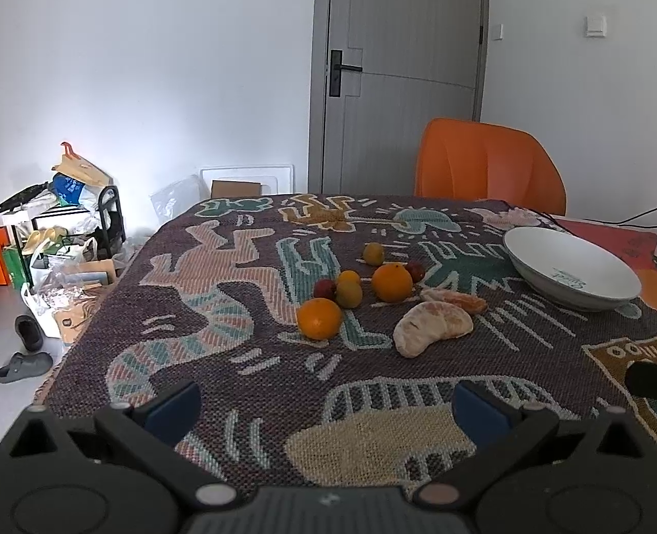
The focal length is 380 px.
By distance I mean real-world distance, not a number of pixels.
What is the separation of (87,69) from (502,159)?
191.6cm

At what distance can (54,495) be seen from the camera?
45 millimetres

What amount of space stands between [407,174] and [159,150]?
1.279 m

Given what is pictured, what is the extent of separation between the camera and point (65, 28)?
51.95 inches

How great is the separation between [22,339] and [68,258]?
0.446 meters

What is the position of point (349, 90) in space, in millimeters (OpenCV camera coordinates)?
(101, -857, 1710)

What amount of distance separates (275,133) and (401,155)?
2.101 feet

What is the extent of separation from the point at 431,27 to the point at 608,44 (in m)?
0.962

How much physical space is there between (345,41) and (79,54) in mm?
1357

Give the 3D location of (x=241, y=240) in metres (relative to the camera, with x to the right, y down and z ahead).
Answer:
(-0.117, -0.036, 0.505)

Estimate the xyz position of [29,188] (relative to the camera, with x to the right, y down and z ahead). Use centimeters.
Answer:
(-161.6, -46.2, 156.8)

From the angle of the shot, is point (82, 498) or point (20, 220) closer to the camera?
point (82, 498)

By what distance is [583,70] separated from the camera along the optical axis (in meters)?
1.011

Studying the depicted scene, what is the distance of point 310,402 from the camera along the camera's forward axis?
0.846 feet

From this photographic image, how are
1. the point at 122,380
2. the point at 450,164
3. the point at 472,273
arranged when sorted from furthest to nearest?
the point at 450,164 → the point at 472,273 → the point at 122,380

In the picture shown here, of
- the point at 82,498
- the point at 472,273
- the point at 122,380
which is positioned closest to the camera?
the point at 82,498

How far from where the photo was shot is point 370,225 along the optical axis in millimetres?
571

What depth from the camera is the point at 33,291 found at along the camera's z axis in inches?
46.70

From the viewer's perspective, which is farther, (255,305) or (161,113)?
(161,113)

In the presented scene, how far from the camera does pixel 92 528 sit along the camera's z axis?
41 mm

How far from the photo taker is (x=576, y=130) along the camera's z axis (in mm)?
1116

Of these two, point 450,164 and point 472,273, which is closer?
point 472,273

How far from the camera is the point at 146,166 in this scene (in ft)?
5.713
